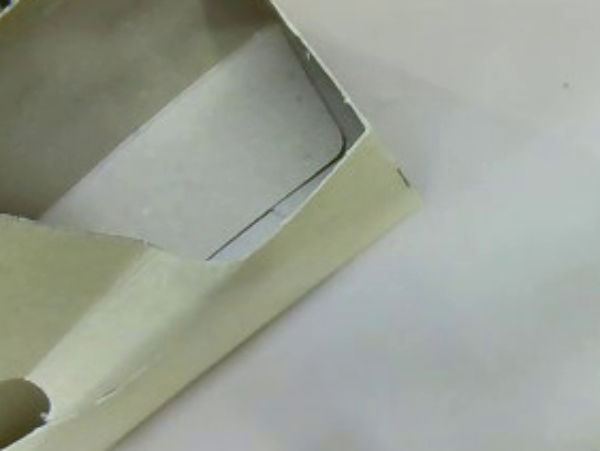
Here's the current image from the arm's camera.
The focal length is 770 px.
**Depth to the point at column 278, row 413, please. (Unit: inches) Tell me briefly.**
The camera sees the point at column 278, row 413 at a depth of 9.6 inches.

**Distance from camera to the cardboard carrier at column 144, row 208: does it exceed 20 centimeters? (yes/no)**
Yes

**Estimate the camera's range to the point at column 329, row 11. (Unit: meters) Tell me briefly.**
In this image, the depth of the point at column 329, row 11 is roughly 0.259 meters.

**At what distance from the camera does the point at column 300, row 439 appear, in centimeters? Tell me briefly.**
The distance between the lens and the point at column 300, row 439 is 24.0 centimeters.

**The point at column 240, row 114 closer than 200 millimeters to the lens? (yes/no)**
No

